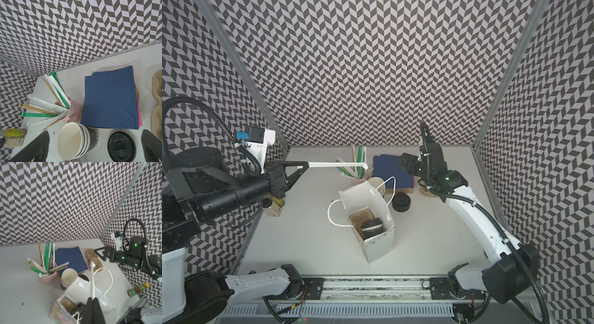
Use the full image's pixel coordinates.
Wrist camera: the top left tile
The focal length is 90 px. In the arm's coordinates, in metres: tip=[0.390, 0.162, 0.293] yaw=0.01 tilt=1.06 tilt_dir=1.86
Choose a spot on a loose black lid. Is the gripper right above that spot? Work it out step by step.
Loose black lid: pixel (121, 145)
Spot straight below the gripper: (123, 138)
Error right in the image ≈ -0.007 m
Error up in the image ≈ -0.018 m
Image right, in the arm's axes = (cos(yaw), sin(yaw)) = (cos(0.01), sin(0.01)) = (1.000, 0.010)
Image up, in the arm's axes = (-sin(yaw), cos(yaw)) = (-0.010, 1.000)
Move = error right × image right + error up × image up = -0.007 × (1.000, 0.010) + (-0.018) × (-0.010, 1.000) = (-0.007, -0.018) m
New position = tip + move = (0.390, 0.162) + (-0.007, -0.018) = (0.383, 0.144) m
Distance to move = √((-0.007)² + (-0.018)²) = 0.019 m
Lined up (within 0.02 m)? 0.019 < 0.02, so yes
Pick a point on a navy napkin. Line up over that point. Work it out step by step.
Navy napkin: pixel (109, 100)
Spot straight below the gripper: (123, 138)
Error right in the image ≈ -0.022 m
Error up in the image ≈ 0.110 m
Image right, in the arm's axes = (cos(yaw), sin(yaw)) = (cos(0.01), sin(0.01)) = (1.000, 0.010)
Image up, in the arm's axes = (-sin(yaw), cos(yaw)) = (-0.010, 1.000)
Move = error right × image right + error up × image up = -0.022 × (1.000, 0.010) + 0.110 × (-0.010, 1.000) = (-0.023, 0.110) m
New position = tip + move = (0.390, 0.162) + (-0.023, 0.110) = (0.367, 0.272) m
Distance to move = √((-0.023)² + 0.110²) = 0.112 m
Lined up to begin with (within 0.02 m)? 0.112 ≥ 0.02, so no
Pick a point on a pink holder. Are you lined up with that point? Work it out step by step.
Pink holder: pixel (75, 111)
Spot straight below the gripper: (123, 138)
Error right in the image ≈ -0.159 m
Error up in the image ≈ 0.088 m
Image right, in the arm's axes = (cos(yaw), sin(yaw)) = (cos(0.01), sin(0.01)) = (1.000, 0.010)
Image up, in the arm's axes = (-sin(yaw), cos(yaw)) = (-0.010, 1.000)
Move = error right × image right + error up × image up = -0.159 × (1.000, 0.010) + 0.088 × (-0.010, 1.000) = (-0.160, 0.086) m
New position = tip + move = (0.390, 0.162) + (-0.160, 0.086) = (0.230, 0.248) m
Distance to move = √((-0.160)² + 0.086²) = 0.182 m
Lined up (within 0.02 m)? 0.182 ≥ 0.02, so no
